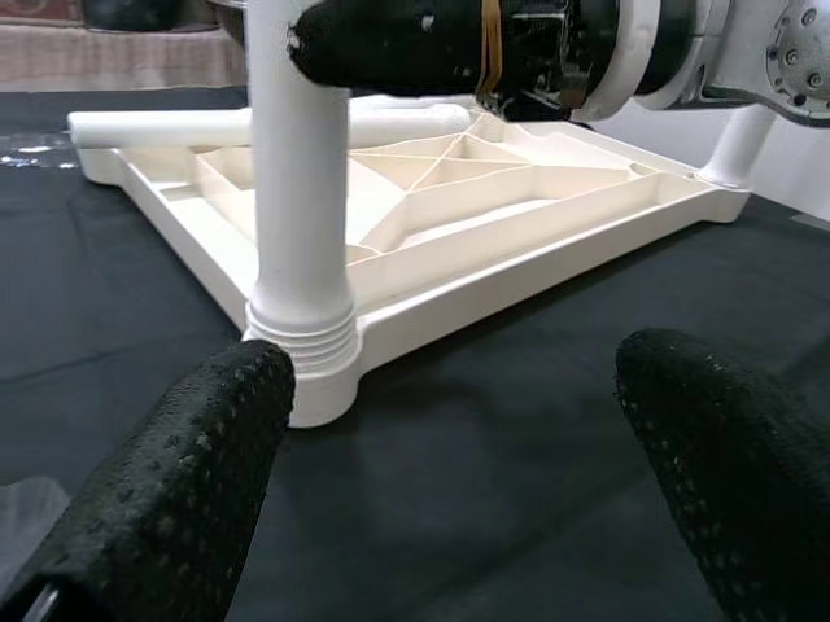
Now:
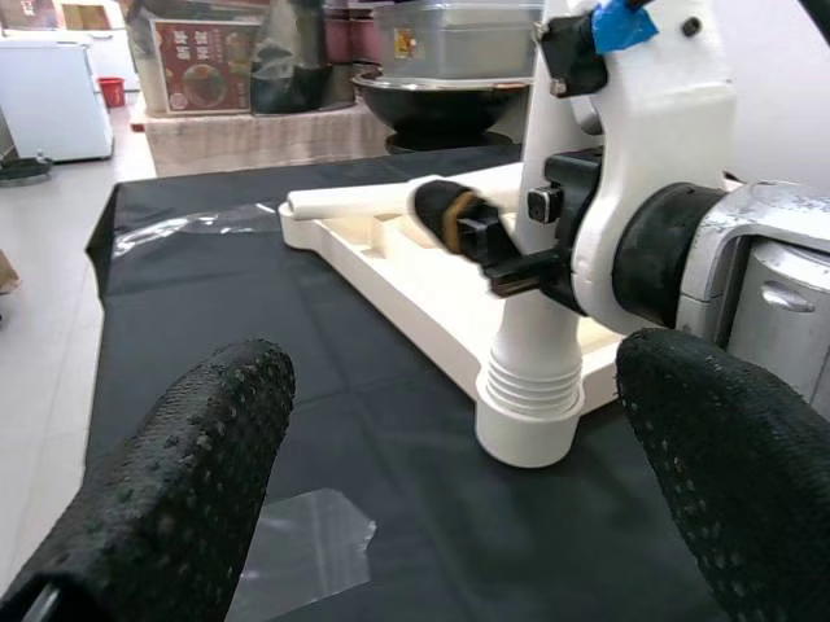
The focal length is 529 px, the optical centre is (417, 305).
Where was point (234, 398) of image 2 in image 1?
on the gripper
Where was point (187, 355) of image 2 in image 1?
out of view
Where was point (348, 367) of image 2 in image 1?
[125, 325]
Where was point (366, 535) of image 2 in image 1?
hidden
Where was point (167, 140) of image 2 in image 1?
out of view
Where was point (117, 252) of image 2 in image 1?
out of view
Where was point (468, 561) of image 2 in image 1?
hidden
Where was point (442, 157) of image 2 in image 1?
hidden
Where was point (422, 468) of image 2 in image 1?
hidden
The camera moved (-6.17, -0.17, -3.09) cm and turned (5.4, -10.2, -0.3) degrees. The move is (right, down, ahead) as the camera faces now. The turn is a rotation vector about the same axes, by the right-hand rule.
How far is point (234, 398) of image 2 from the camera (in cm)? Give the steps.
Match in image 1: it moves with the camera, so can't triangulate
Depth by eye ≈ 7.7 cm
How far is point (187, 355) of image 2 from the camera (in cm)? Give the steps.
Match in image 1: out of view, so can't triangulate
Depth by eye ≈ 34.8 cm
